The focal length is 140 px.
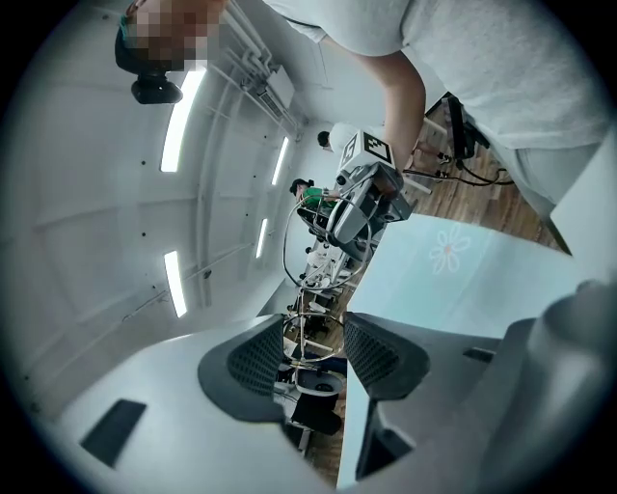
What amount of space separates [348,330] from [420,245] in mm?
507

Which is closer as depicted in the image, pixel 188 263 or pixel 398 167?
pixel 398 167

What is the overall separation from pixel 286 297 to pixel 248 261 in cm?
175.2

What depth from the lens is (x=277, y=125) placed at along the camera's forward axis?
3.477m

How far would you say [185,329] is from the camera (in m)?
2.575

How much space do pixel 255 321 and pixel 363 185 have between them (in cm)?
20.4

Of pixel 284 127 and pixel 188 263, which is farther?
pixel 284 127

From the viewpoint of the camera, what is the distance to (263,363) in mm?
64

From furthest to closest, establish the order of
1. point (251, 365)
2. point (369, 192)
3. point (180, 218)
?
point (180, 218)
point (369, 192)
point (251, 365)

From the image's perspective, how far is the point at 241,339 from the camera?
54mm

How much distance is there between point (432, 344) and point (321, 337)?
175.41 inches

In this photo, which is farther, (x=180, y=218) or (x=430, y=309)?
(x=180, y=218)

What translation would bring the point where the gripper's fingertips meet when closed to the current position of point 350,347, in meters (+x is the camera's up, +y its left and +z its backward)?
(-0.015, -0.018, 0.027)

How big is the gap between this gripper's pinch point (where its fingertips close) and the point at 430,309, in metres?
0.368

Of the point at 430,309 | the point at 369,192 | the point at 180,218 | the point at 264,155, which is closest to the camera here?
the point at 369,192

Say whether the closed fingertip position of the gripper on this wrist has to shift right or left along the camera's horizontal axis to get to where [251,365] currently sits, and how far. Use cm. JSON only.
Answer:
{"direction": "left", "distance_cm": 3.7}

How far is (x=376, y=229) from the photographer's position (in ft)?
0.821

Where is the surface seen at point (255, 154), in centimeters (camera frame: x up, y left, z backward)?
(235.9, 144.2, -331.3)

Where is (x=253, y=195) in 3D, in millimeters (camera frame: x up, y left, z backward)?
(1419, 1656, -3867)

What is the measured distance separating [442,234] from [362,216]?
0.354 metres

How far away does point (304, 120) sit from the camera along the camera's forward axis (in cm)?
420.5

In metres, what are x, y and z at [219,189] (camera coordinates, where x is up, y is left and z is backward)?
(1.208, 1.995, -2.746)

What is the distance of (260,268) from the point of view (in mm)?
5095

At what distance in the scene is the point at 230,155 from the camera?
8.641ft

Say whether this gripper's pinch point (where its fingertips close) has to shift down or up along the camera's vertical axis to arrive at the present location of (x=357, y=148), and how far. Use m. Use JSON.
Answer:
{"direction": "up", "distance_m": 0.197}

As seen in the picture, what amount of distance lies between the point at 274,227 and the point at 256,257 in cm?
124.6

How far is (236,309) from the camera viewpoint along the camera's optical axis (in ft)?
12.373
